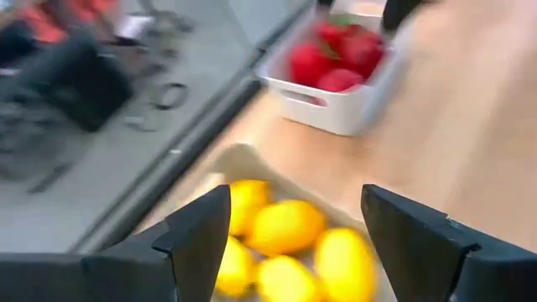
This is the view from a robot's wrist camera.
Seen from the camera, to align the gripper with the yellow fruit @ (346, 264), should I move the yellow fruit @ (346, 264) right or left?
a. right b. left
b.

If horizontal pixel positions are counted from the image's left edge, is the yellow fruit @ (346, 264)'s value smaller or larger than the gripper's?
a. larger b. smaller
a.

